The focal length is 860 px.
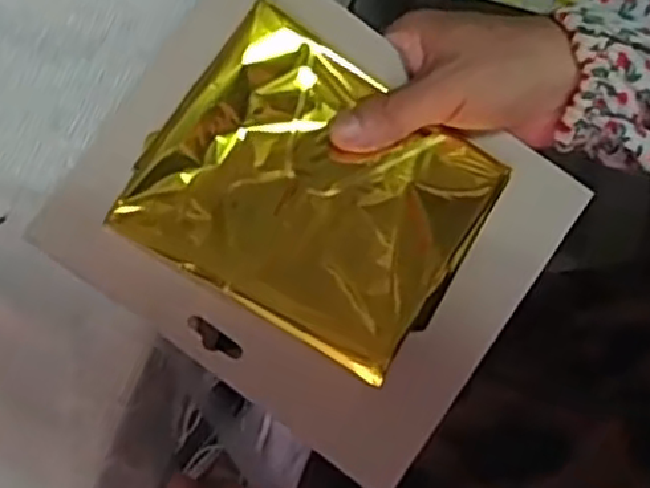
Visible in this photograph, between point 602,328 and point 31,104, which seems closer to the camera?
point 602,328

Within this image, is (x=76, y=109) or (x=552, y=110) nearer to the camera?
(x=552, y=110)

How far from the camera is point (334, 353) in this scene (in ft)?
1.184

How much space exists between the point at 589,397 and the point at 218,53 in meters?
0.212

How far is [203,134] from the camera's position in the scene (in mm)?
380

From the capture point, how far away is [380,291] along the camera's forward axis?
0.367m

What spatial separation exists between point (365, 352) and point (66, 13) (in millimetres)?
232

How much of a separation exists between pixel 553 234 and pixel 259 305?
0.134 m

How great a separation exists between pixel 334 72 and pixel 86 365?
0.168m

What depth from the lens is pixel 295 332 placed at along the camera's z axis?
14.33 inches

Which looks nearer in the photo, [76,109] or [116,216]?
[116,216]

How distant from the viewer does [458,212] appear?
376 mm

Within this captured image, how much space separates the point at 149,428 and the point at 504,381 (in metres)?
0.155

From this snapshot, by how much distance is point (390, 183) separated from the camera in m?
0.379

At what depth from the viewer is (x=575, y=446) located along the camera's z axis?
323 mm

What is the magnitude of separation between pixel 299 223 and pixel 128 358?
0.093m

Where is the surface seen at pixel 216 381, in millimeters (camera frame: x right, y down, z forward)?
(-46, 58, 366)

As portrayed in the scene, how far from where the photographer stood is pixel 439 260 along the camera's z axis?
37.0cm

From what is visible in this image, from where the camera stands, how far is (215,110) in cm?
38.0

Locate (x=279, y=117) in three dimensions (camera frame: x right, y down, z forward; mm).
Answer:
(-20, -56, 383)

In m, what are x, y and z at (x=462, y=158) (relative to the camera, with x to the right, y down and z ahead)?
(0.061, -0.038, 0.383)
